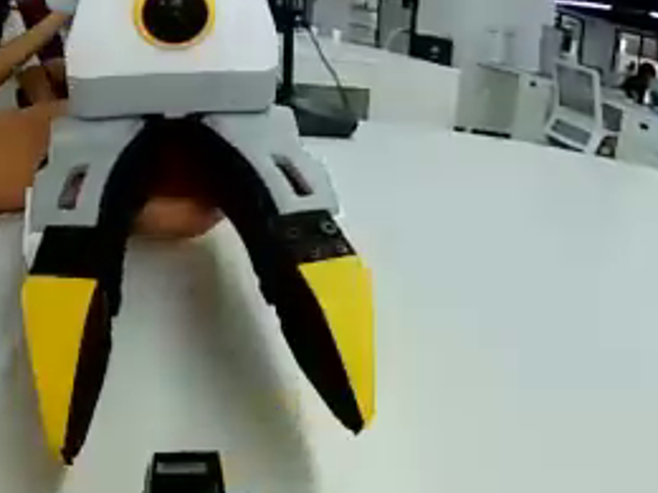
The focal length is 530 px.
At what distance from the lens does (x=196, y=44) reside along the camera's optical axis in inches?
6.62

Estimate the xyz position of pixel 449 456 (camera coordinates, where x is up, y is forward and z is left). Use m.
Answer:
(-0.067, 0.167, -0.043)

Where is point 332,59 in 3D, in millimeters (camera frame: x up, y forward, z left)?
(756, 2102, -44)

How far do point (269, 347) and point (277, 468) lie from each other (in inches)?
2.54

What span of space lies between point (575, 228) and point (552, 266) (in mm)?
121

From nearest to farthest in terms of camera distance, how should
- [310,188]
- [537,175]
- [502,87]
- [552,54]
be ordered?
[310,188] → [537,175] → [552,54] → [502,87]

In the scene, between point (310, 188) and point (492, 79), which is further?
point (492, 79)

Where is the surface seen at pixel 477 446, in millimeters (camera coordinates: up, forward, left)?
(-67, 175, -54)

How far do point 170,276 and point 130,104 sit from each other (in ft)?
0.317

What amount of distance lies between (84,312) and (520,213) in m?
0.403

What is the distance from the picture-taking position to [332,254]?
151mm

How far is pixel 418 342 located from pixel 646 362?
0.141 meters

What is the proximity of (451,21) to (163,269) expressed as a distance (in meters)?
5.001

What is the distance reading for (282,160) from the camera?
0.594 feet

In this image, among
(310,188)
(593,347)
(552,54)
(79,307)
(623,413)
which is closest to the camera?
(79,307)

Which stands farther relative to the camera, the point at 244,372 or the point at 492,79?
the point at 492,79

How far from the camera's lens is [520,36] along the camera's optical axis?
4.429m

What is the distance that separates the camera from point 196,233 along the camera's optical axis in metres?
0.226

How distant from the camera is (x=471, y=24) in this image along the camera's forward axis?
4407 mm

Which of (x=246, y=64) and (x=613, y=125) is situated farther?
(x=613, y=125)

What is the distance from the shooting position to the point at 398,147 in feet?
1.970

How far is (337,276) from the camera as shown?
0.146 meters

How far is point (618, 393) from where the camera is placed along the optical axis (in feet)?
0.728
